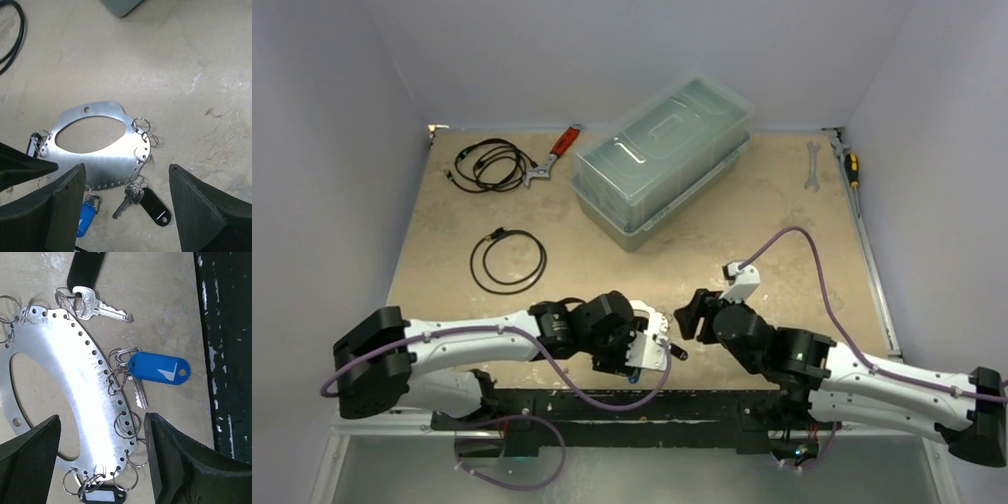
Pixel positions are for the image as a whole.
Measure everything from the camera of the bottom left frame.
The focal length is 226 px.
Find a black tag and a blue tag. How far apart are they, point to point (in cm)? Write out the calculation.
Black tag: at (87, 267), depth ≈ 17.4 cm
Blue tag: at (158, 368), depth ≈ 17.9 cm
Offset across the image ≈ 9.6 cm
Depth offset = 17.9 - 17.4 = 0.5 cm
Distance = √(offset across the image² + depth offset²) = √(9.6² + 0.5²) = 9.6 cm
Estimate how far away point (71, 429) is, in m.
0.216
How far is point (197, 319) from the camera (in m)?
0.168
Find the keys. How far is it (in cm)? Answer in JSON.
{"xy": [102, 309], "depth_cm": 18.1}
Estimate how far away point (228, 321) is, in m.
0.161
